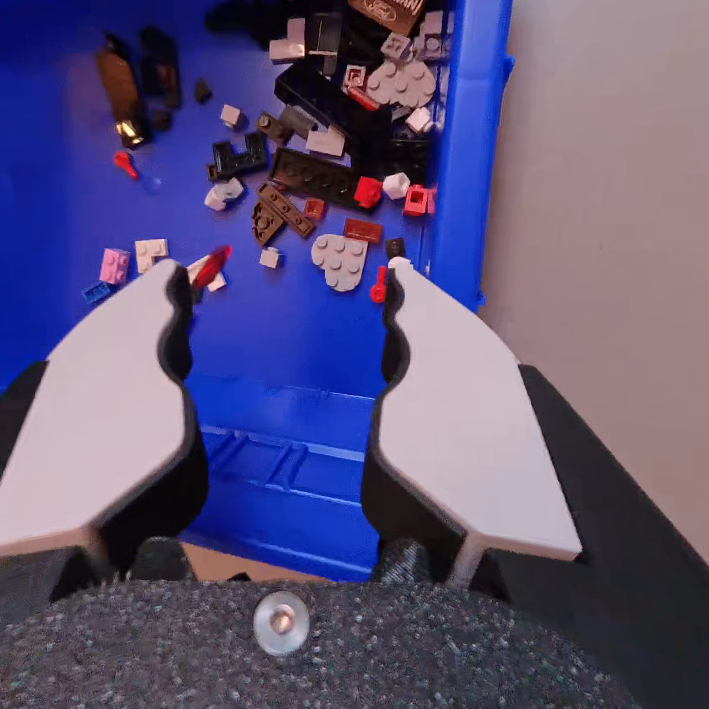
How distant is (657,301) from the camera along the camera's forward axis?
0.651 ft

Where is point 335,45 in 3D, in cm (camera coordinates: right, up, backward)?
(-0.9, 12.8, -17.9)

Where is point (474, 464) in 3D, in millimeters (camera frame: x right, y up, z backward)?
(17, -16, -77)

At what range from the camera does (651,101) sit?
18.2 cm

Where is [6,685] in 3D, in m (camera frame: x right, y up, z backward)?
(-0.033, -0.031, -0.043)

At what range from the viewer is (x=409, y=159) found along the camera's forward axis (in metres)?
0.187

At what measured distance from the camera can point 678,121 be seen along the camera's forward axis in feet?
0.601

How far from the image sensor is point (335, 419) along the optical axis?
19.8 centimetres

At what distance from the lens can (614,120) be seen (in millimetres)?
185

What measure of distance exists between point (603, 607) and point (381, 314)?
0.156 m

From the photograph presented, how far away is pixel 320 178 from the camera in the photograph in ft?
0.640

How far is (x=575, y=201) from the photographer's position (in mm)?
193

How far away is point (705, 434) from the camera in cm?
20.7

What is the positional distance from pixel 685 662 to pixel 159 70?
0.808ft
